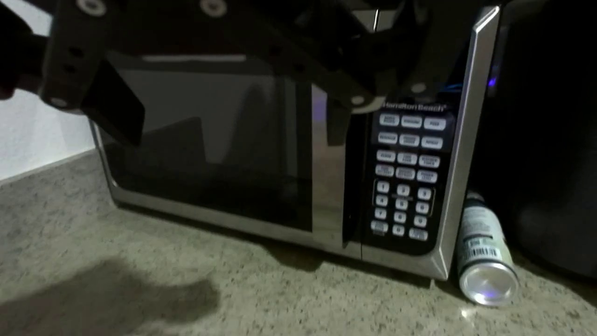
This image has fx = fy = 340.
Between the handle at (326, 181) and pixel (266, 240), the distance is 7 inches.
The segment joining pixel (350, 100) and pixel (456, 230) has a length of 10 inches.
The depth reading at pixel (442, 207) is 12 inches.
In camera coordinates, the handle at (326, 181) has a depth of 12 inches.
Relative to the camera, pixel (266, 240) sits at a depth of 18 inches.
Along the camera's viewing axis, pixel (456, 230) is 13 inches out.
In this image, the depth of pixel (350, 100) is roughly 5 inches.
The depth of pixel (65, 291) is 15 inches.
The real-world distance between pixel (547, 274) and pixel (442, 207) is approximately 7 inches.
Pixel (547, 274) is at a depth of 15 inches.
